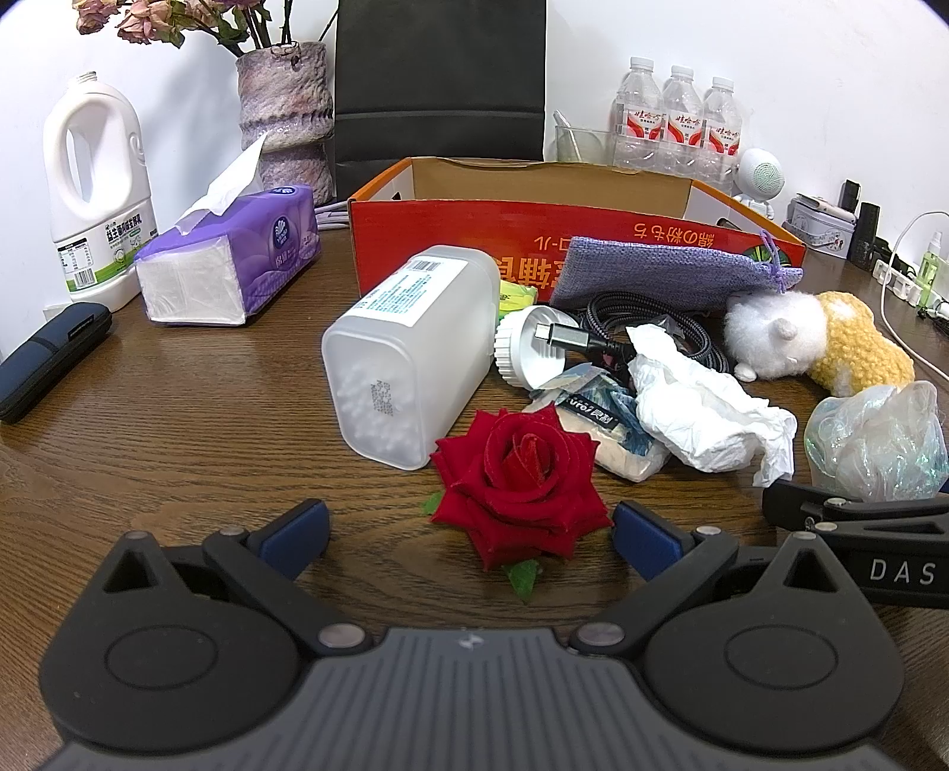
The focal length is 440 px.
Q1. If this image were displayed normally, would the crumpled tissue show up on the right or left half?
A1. Right.

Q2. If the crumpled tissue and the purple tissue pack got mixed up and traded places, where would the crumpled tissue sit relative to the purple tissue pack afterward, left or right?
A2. Left.

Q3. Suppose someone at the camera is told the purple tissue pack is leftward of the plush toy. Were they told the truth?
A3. Yes.

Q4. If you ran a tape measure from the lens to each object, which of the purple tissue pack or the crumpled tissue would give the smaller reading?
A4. The crumpled tissue.

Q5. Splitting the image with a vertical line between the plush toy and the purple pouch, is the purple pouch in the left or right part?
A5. Left.

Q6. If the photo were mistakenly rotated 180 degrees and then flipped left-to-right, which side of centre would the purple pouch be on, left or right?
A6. Right.

